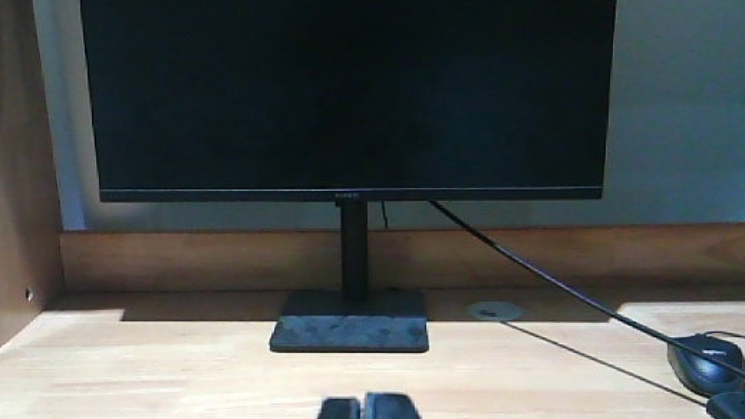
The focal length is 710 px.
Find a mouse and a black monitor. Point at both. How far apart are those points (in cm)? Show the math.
Mouse: at (705, 362), depth ~ 69.1 cm
Black monitor: at (349, 69), depth ~ 73.7 cm
Offset across the image ~ 45.6 cm
Depth offset = 73.7 - 69.1 = 4.6 cm
Straight-line distance = sqrt(offset across the image**2 + depth offset**2) = sqrt(45.6**2 + 4.6**2) = 45.8 cm
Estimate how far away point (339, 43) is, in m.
0.729
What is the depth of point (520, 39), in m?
0.731
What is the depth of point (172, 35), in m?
0.720
